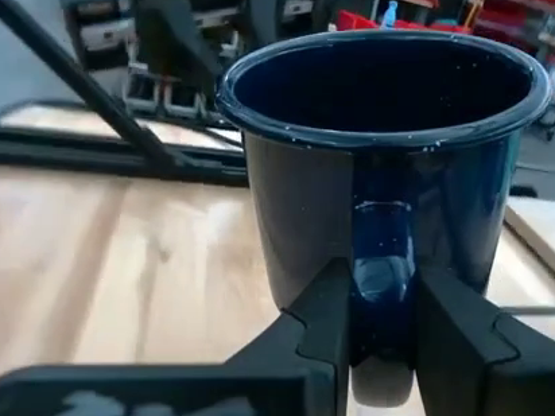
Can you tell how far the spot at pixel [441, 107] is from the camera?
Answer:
160 mm
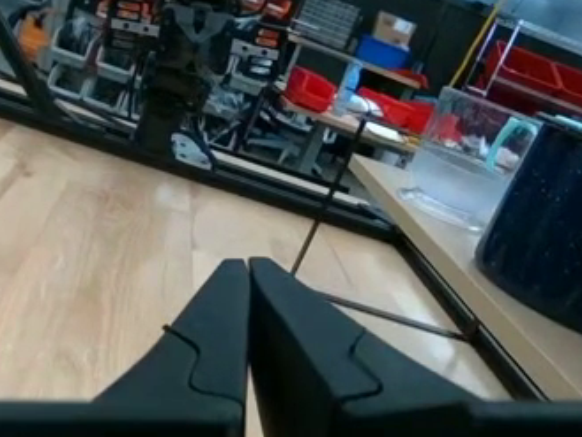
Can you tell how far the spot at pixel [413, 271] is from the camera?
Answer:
770 mm
